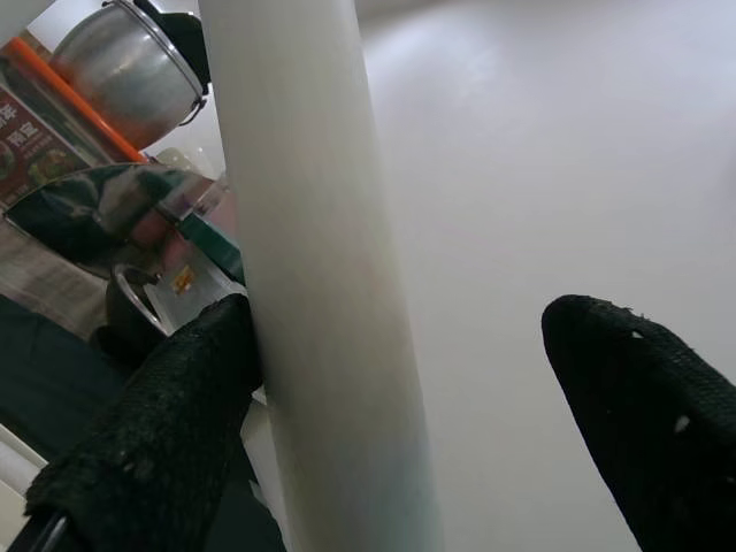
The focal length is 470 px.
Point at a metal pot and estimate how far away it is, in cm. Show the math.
Pixel: (116, 58)
Edges: (95, 110), (167, 38)
Apparent size = √((167 − 95)² + (110 − 38)²) = 102 px
Real size ≈ 22.6 cm
Distance from the camera = focal length × real size ÷ apparent size = 470 × 22.6 ÷ 102 = 104.1 cm
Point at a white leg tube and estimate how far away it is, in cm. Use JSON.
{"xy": [284, 56], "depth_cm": 8.7}
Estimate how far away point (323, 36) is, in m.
0.09
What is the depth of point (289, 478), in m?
0.10
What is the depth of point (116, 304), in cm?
83.7
